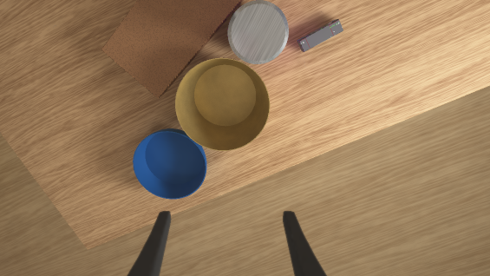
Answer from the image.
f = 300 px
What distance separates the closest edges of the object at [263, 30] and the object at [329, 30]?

3.0 cm

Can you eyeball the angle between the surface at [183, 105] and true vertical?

11°

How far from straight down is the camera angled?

19°

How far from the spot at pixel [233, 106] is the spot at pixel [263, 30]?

16.5 cm

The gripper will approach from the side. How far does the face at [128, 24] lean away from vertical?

90°

